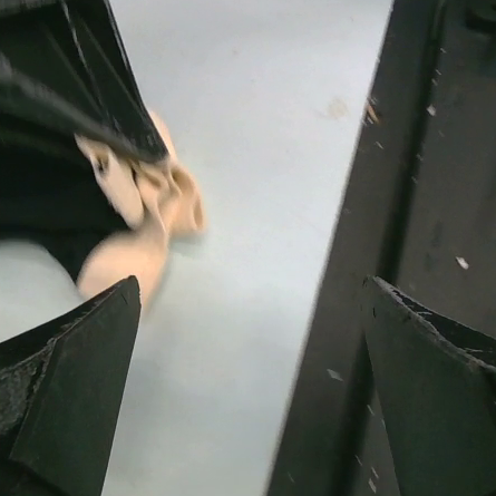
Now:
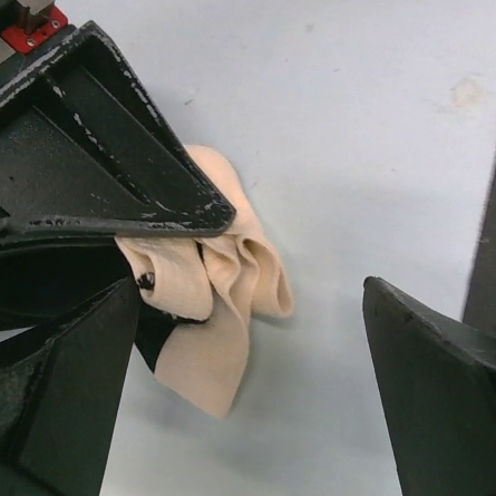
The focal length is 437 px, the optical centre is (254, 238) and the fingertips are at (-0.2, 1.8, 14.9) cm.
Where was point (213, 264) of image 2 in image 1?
[145, 186]
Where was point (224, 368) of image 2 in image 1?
[143, 275]
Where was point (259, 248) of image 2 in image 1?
[183, 178]
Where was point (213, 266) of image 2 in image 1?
[144, 187]
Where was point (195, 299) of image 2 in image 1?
[132, 201]
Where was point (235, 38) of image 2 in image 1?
[179, 49]
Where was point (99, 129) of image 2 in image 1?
[86, 54]
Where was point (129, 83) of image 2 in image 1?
[113, 32]
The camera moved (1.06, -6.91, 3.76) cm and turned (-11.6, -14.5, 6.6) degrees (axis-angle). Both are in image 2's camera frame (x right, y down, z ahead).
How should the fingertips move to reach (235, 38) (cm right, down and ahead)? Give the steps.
In image 1: (179, 49)
Lens distortion: small
Corrected for the turn = (179, 49) rotated by (11.6, 14.5, -6.6) degrees = (260, -58)
Shift in y = -58 − 38 = -96 px
Pixels from centre = -58 − 238 = -296 px
Depth = (focal length × move down − pixels from centre × move ahead) ÷ shift = (437 × (-6.91) − (-296) × 3.76) ÷ (-96) = (-3019.67 − (-1112.96)) ÷ (-96) = -1906.71 ÷ (-96) = 19.9 cm
Right of the camera = (x − centre x) × depth ÷ focal length = (235 − 254) × 19.9 ÷ 437 = -0.9 cm
Down from the camera = (y − centre y) × depth ÷ focal length = (38 − 238) × 19.9 ÷ 437 = -9.1 cm
From the fingertips = (right, down, depth) − fingertips = (-0.9, -9.1, 19.9) − (-0.2, 1.8, 14.9) = (-0.7, -10.9, 5.0) cm
Between the fingers? no
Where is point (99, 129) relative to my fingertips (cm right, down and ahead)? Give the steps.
In image 1: (86, 54)
Lens distortion: small
Corrected for the turn = (86, 54) rotated by (11.6, 14.5, -6.6) degrees = (168, -27)
Shift in y = -27 − 129 = -156 px
Pixels from centre = -27 − 238 = -265 px
Depth = (focal length × move down − pixels from centre × move ahead) ÷ shift = (437 × (-6.91) − (-265) × 3.76) ÷ (-156) = (-3019.67 − (-996.4)) ÷ (-156) = -2023.27 ÷ (-156) = 13.0 cm
Right of the camera = (x − centre x) × depth ÷ focal length = (99 − 254) × 13.0 ÷ 437 = -4.6 cm
Down from the camera = (y − centre y) × depth ÷ focal length = (129 − 238) × 13.0 ÷ 437 = -3.2 cm
From the fingertips = (right, down, depth) − fingertips = (-4.6, -3.2, 13.0) − (-0.2, 1.8, 14.9) = (-4.4, -5.0, -1.9) cm
Between the fingers? no
